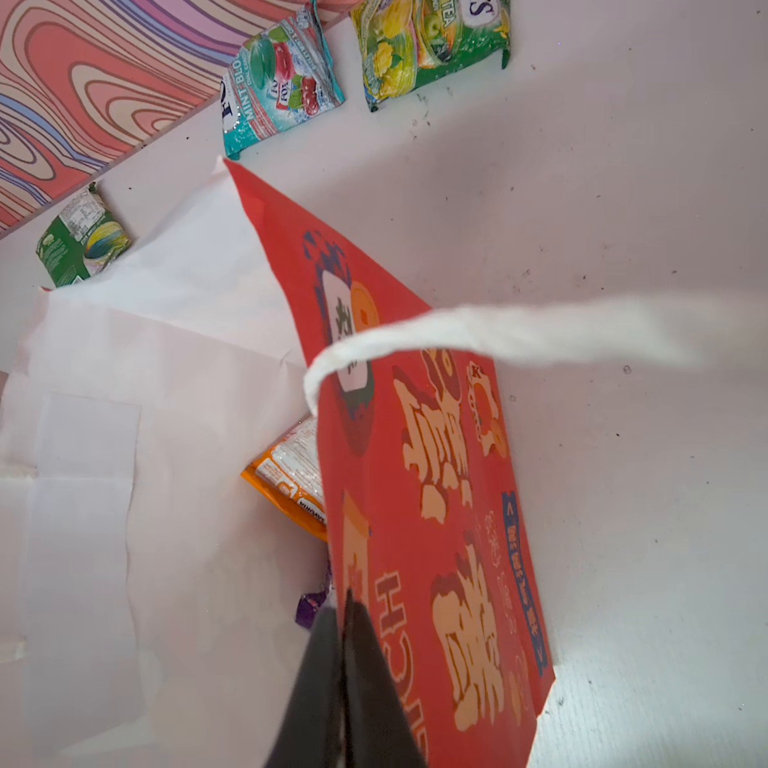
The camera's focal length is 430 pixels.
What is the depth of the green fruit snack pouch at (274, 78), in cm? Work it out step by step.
Physical size: about 13.5 cm
Edge pixels: (220, 107), (329, 50)
Size in the image = sqrt((329 - 220)^2 + (107 - 50)^2) = 123 px
Depth = focal length * physical size / size in the image = 430 * 13.5 / 123 = 47.2 cm
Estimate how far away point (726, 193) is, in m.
0.301
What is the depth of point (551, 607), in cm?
29.6
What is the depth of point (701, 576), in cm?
26.5
